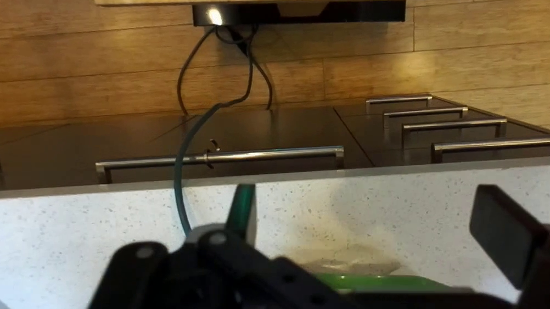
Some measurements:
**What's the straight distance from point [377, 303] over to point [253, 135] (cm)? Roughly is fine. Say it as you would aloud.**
Seventy-two centimetres

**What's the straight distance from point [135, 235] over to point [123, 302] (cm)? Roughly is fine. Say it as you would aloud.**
Forty-two centimetres

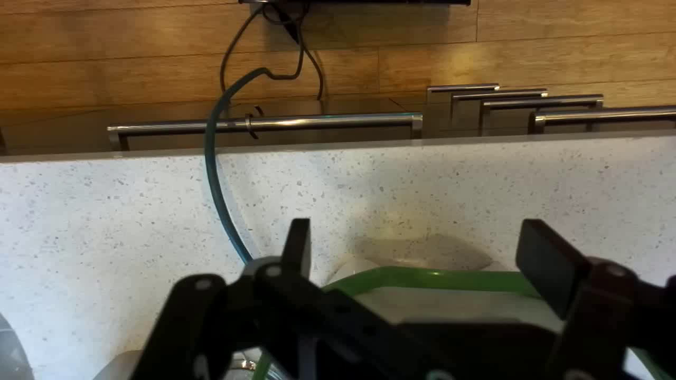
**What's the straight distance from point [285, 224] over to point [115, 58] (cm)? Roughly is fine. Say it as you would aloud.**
One hundred eighteen centimetres

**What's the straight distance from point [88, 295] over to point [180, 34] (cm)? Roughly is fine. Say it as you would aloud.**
One hundred four centimetres

